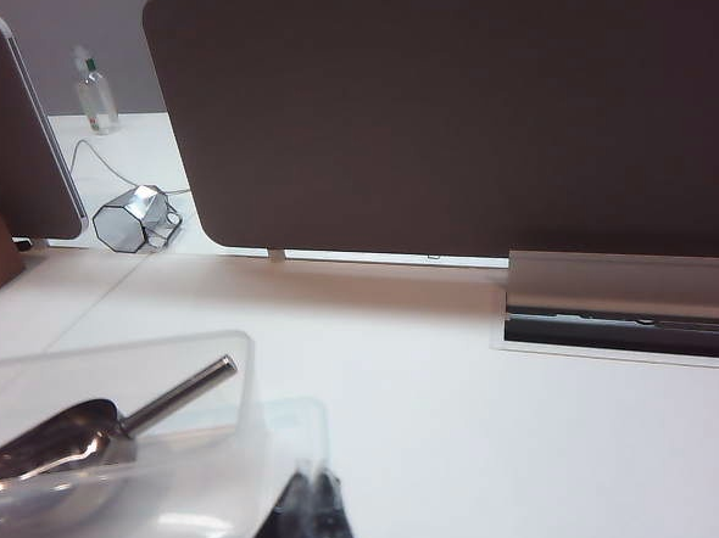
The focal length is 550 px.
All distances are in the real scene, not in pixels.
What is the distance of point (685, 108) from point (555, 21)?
0.493 feet

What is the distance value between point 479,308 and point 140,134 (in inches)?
42.32

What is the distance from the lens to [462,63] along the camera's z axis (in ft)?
1.813

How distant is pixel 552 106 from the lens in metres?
0.554

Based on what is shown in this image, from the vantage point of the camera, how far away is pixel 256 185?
2.299 ft

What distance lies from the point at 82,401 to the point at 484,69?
1.591ft

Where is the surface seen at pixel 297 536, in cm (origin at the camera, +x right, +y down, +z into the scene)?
(-0.9, 3.8, 7.9)

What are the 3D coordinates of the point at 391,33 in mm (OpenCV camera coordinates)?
(32, -234, 553)

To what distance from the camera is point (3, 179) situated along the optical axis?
799 mm

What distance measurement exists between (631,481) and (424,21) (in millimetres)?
445

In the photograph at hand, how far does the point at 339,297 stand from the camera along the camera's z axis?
0.689 meters

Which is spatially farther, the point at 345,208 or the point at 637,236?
the point at 345,208

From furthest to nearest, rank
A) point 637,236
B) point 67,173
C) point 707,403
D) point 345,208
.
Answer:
1. point 67,173
2. point 345,208
3. point 637,236
4. point 707,403

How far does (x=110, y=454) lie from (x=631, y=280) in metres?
0.549

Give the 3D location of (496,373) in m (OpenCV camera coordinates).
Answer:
(0.136, 0.104, 0.551)

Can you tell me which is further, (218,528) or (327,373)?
(327,373)

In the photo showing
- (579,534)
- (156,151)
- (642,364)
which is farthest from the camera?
(156,151)

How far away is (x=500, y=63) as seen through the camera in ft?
1.783

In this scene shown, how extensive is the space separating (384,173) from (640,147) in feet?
0.873

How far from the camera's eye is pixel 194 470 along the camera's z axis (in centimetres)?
48.0

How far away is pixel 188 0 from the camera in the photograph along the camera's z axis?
1.927ft

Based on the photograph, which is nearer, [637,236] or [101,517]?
[101,517]

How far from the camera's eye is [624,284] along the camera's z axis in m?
0.622
